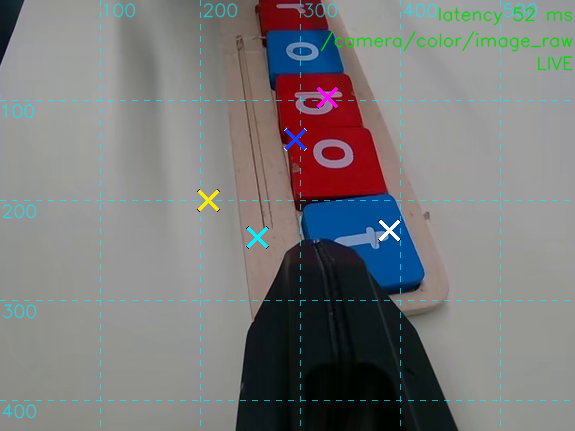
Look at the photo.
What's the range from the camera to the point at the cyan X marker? I'd estimate 0.111m.
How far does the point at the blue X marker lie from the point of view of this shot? The depth is 0.123m.
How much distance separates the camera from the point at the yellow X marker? It's about 0.126m away.
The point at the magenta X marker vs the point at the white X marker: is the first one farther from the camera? Yes.
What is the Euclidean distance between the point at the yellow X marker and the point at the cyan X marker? Close to 0.026m.
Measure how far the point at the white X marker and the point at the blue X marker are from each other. I'd say 0.043m.
